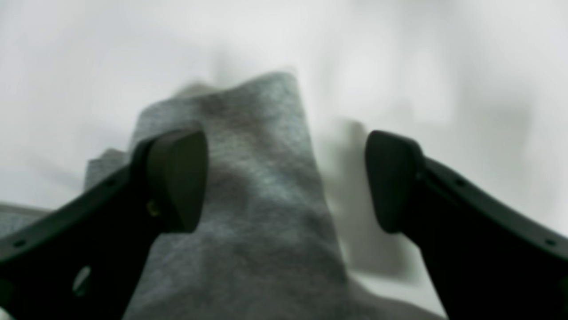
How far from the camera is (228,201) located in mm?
130

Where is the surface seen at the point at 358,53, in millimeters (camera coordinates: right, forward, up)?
(35, 115, 51)

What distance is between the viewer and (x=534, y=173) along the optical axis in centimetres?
9.8

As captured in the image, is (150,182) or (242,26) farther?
(242,26)

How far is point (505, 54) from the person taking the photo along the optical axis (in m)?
0.10

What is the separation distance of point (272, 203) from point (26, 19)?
8.49 inches

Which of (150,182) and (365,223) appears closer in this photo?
(150,182)

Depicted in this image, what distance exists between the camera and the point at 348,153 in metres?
0.12

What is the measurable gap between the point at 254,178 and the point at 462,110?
0.10 meters

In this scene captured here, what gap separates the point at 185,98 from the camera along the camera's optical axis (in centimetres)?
13.7

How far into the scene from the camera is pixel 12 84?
0.559 ft

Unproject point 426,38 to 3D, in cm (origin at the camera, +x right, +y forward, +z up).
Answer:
(6.3, 10.8, 5.4)

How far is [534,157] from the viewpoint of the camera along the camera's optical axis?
3.87 inches

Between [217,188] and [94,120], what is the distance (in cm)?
9.6

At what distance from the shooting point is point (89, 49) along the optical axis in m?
0.15

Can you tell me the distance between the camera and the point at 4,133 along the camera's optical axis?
0.568ft

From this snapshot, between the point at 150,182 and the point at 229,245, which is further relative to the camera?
the point at 229,245

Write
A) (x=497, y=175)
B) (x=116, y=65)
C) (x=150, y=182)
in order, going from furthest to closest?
(x=116, y=65)
(x=497, y=175)
(x=150, y=182)

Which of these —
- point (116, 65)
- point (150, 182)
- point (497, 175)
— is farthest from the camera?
point (116, 65)

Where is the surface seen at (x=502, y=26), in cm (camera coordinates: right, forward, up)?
(9.2, 10.1, 5.6)

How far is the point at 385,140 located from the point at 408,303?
8.0cm

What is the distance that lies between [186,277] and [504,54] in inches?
6.77

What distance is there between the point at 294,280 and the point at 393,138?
84 millimetres
